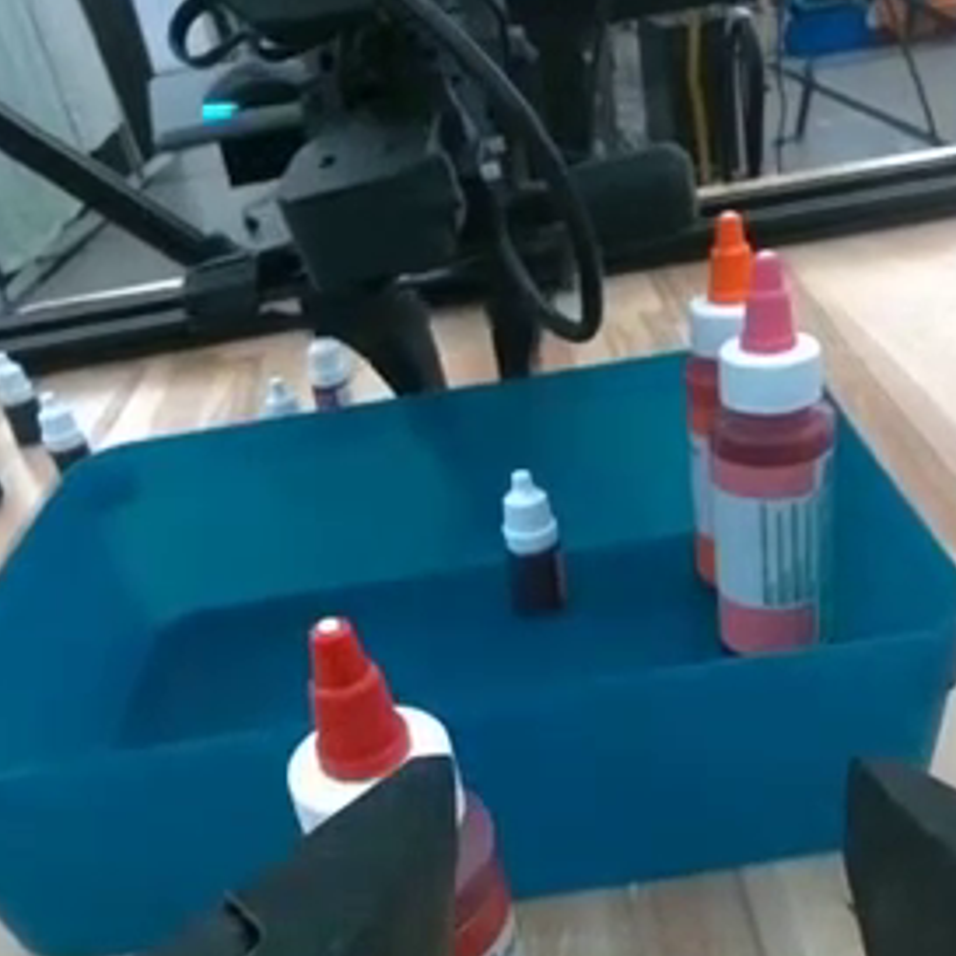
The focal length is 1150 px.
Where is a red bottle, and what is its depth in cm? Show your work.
Position in the image: (768, 435)
Edges: (712, 453), (831, 453)
Size in pixels = 831 - 712 = 119 px
Actual size ≈ 3.2 cm
Depth = focal length * actual size / size in pixels = 1150 * 3.2 / 119 = 30.9 cm
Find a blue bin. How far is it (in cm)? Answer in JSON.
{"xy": [75, 765], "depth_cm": 24.3}
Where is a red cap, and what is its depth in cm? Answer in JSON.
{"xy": [355, 719], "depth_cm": 17.0}
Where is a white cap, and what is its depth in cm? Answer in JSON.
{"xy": [527, 513], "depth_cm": 37.2}
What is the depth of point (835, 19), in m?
3.91
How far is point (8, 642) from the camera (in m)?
0.32
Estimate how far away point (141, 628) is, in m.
0.41
